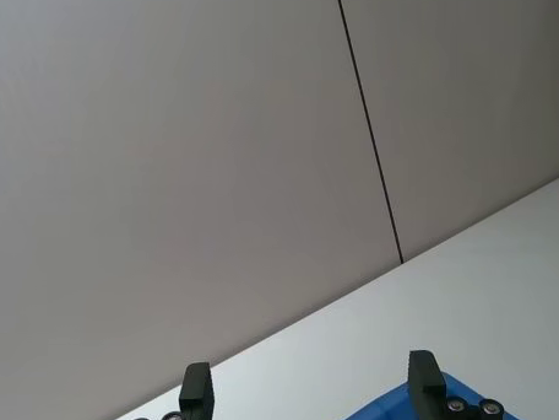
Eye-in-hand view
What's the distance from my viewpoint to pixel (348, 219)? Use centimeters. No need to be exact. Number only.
61
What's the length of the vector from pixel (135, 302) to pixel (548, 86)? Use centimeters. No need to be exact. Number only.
66
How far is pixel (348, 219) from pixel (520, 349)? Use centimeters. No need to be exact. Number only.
24
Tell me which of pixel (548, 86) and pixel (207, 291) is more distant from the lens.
pixel (548, 86)
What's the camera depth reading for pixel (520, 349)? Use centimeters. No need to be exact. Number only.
44
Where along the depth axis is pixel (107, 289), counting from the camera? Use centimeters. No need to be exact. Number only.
48
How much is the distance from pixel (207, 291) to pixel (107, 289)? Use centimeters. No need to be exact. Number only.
11
